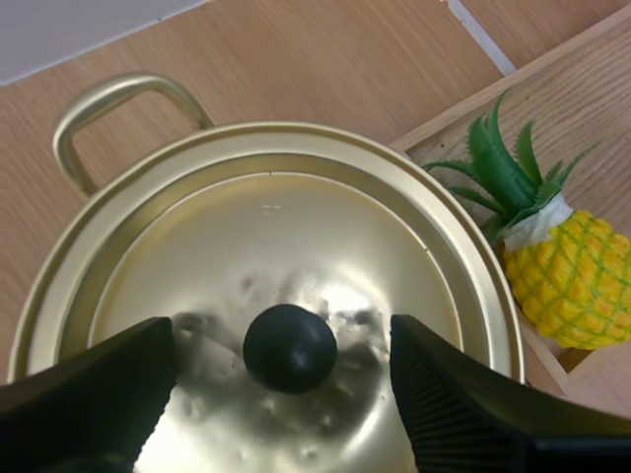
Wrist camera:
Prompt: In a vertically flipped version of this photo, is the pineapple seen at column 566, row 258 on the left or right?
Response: right

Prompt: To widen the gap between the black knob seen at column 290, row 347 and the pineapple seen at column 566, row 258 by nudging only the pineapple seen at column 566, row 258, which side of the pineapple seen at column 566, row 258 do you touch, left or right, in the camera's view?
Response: left

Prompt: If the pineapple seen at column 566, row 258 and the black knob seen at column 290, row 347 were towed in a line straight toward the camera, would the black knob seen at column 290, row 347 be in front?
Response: yes

